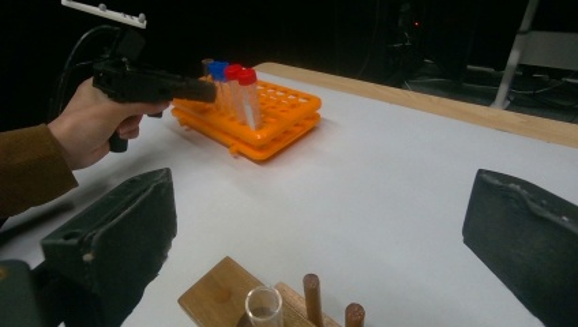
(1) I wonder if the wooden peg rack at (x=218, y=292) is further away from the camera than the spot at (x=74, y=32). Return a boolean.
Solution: False
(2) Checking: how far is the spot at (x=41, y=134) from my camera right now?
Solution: About 11.8 inches.
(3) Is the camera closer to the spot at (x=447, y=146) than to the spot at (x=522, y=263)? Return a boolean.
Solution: False
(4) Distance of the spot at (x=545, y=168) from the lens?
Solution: About 12.4 inches.
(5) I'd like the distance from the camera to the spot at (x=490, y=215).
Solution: About 3.1 inches.
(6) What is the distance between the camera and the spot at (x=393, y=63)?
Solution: About 69.9 inches.
